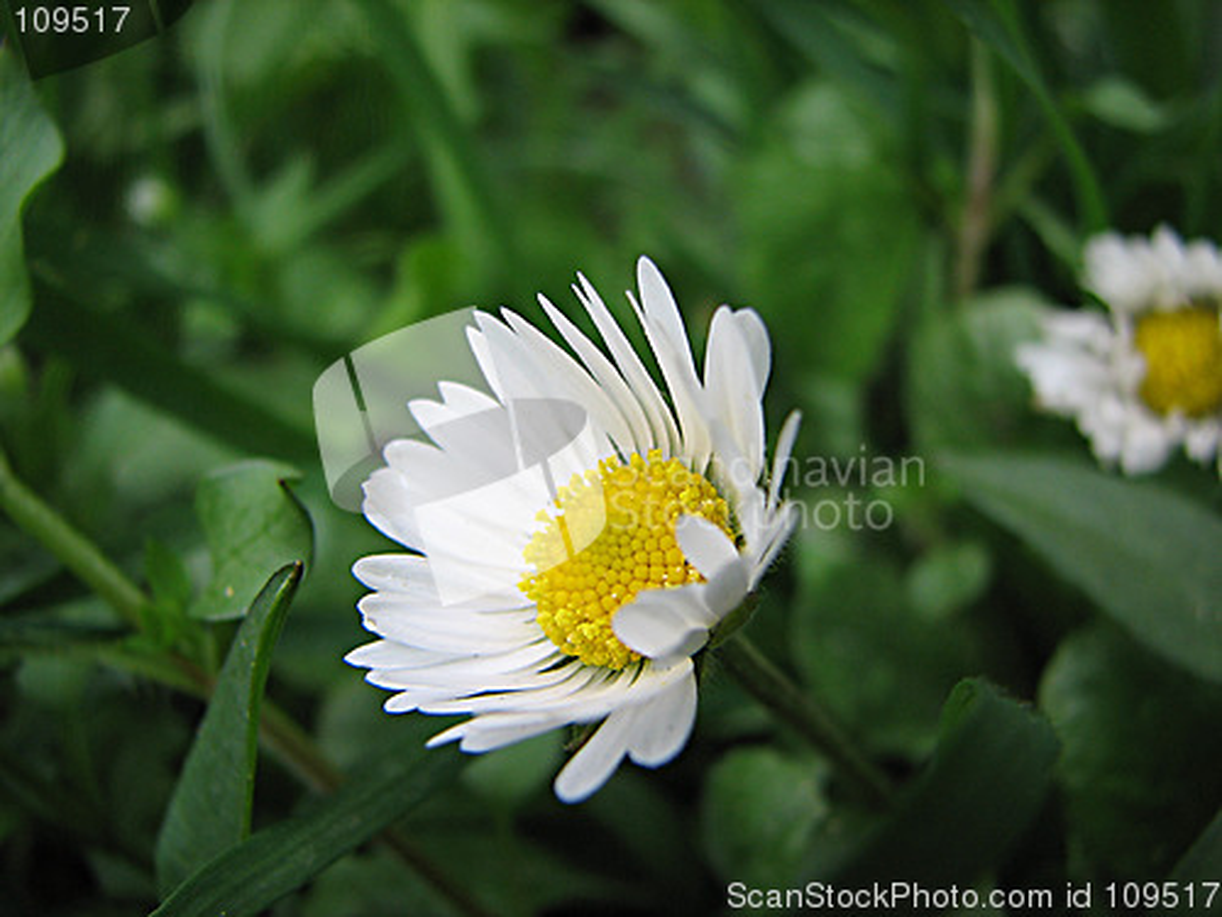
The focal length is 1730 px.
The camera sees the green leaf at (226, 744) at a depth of 6 cm.
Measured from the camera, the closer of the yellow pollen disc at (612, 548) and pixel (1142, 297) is the yellow pollen disc at (612, 548).
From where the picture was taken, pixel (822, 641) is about 9 cm away.
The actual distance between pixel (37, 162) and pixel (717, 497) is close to 3 cm.
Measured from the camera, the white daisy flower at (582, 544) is 7 cm away.
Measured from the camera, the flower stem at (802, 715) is 7 cm away.
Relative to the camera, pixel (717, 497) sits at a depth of 7 cm.
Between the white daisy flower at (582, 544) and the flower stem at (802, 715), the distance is 1 cm.
